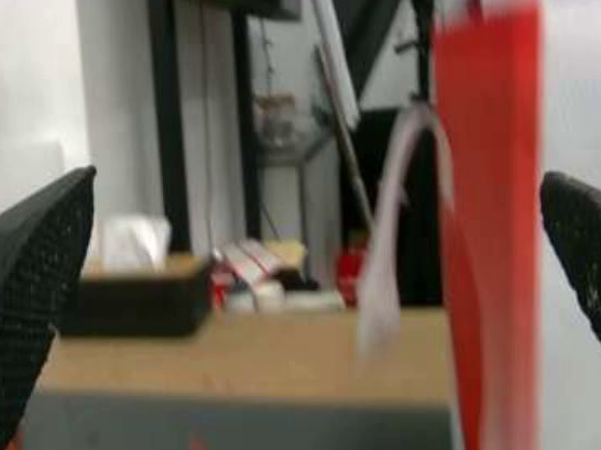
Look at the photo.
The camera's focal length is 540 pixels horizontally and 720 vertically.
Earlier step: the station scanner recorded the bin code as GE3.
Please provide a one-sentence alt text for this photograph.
A blurry view between two black gripper fingers shows a red object with a pale strap-like loop in front of a cluttered wooden surface.

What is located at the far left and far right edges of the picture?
Black, textured gripper fingers.

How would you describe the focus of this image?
Blurry and out of focus.

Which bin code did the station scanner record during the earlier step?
The station scanner recorded the bin code GE3.

In terms of depth, which comes first from the camera: pixel column 201, row 103 or the bag at column 495, row 237?
the bag at column 495, row 237

